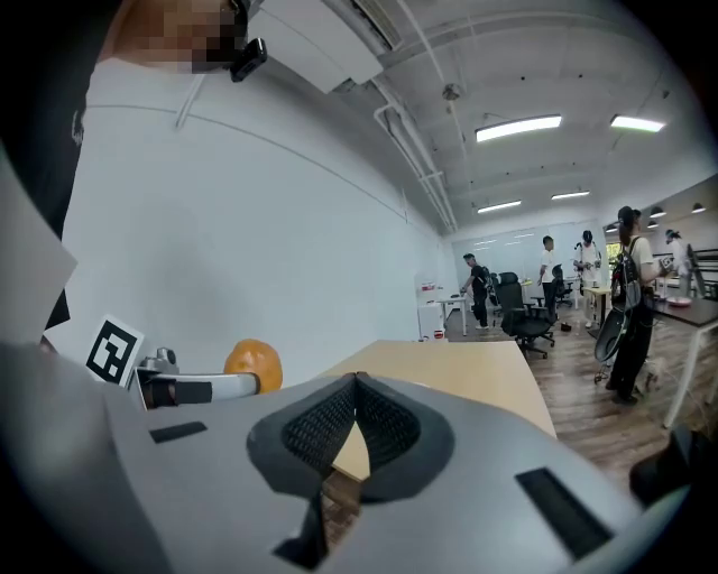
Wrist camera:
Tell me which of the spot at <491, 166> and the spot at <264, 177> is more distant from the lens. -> spot at <491, 166>
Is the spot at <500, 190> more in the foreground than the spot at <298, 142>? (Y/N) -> N
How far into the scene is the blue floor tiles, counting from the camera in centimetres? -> no blue floor tiles in view
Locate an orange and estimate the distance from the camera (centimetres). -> <254, 364>, 15.0 centimeters
